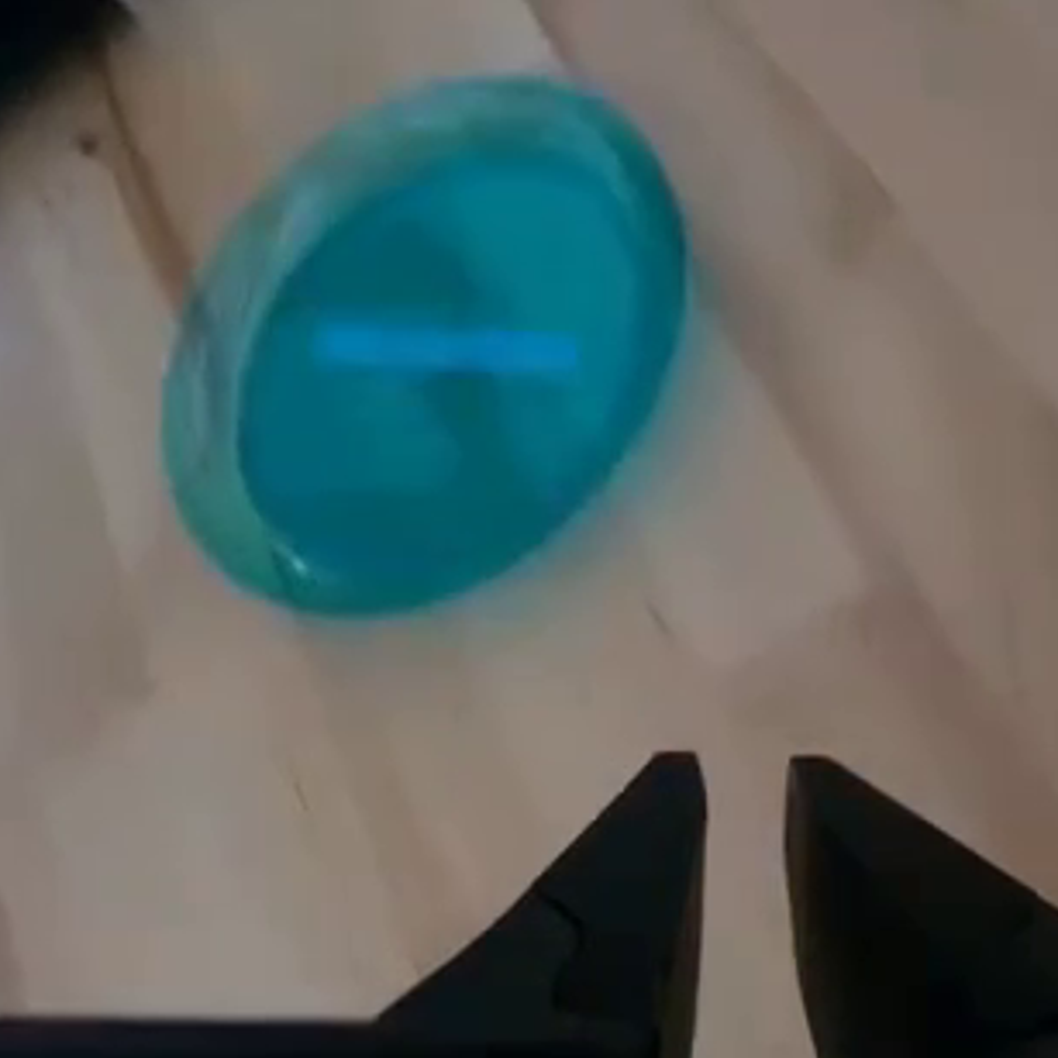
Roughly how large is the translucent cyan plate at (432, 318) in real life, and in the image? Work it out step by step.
Real size ≈ 16.6 cm
Edges: (213, 558), (635, 136)
Size in pixels = √((635 - 213)² + (558 - 136)²) = 597 px
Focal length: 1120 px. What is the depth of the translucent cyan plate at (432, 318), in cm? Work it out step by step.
Distance = focal length × real size / size in pixels = 1120 × 16.6 / 597 = 31.1 cm
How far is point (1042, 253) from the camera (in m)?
0.255
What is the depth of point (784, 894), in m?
0.230
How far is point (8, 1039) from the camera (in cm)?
3.6
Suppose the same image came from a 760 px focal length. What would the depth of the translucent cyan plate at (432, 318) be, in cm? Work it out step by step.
Distance = focal length × real size / size in pixels = 760 × 16.6 / 597 = 21.1 cm
